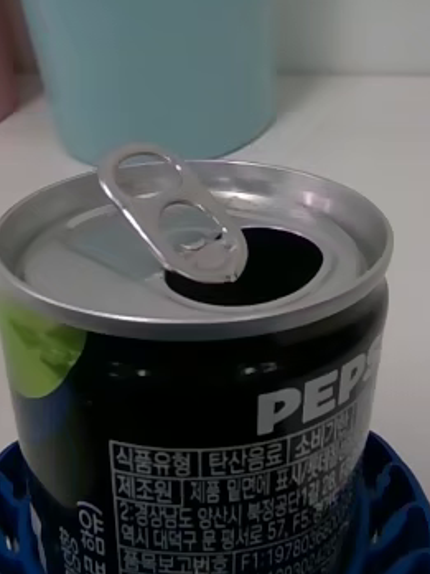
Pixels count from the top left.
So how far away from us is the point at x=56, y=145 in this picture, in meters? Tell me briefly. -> In this image, the depth of the point at x=56, y=145 is roughly 0.415 meters.
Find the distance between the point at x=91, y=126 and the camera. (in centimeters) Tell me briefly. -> The camera sees the point at x=91, y=126 at a depth of 37.4 centimeters.
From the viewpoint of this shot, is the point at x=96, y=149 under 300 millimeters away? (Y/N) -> N
